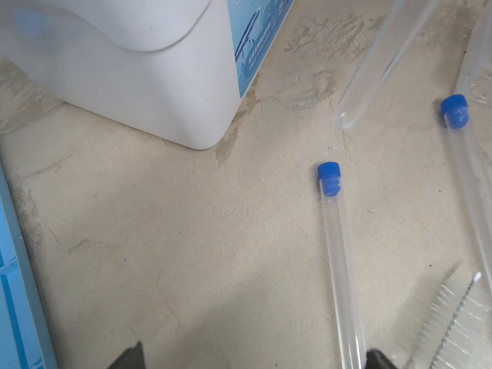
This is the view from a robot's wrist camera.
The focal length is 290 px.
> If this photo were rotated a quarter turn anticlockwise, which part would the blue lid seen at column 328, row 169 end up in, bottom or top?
Top
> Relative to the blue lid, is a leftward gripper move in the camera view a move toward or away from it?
Away from
